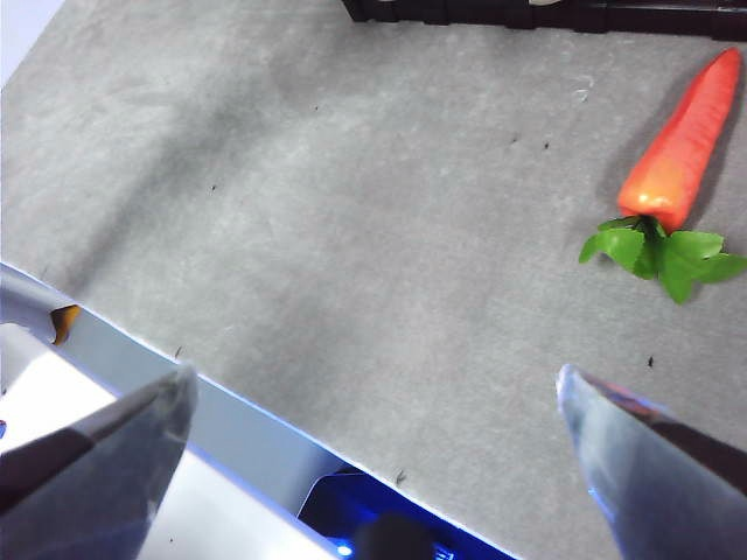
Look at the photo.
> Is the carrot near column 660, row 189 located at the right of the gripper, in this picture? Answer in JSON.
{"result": true}
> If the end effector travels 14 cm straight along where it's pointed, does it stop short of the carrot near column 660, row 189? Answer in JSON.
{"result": true}
